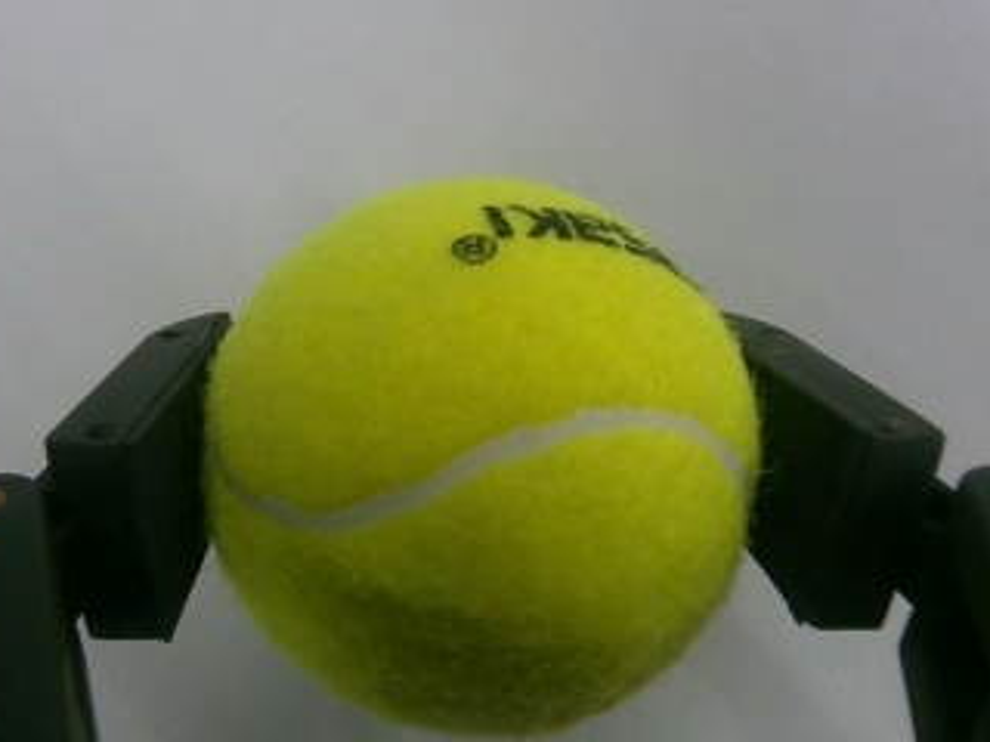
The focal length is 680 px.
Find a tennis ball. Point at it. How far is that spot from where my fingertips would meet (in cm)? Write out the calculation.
Where the fingertips would meet: pixel (466, 409), depth ~ 11.2 cm
Tennis ball: pixel (481, 418), depth ~ 6.1 cm
Ahead = object depth - fingertip depth = 6.1 - 11.2 = -5.1 cm
Right of the fingertips ~ -0.3 cm
Down from the fingertips ~ -0.2 cm
Straight-line distance = sqrt(ahead**2 + right**2 + down**2) = sqrt((-5.1)**2 + (-0.3)**2 + (-0.2)**2) = 5.1 cm
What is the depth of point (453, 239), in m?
0.07
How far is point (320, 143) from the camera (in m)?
0.14
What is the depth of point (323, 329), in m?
0.07
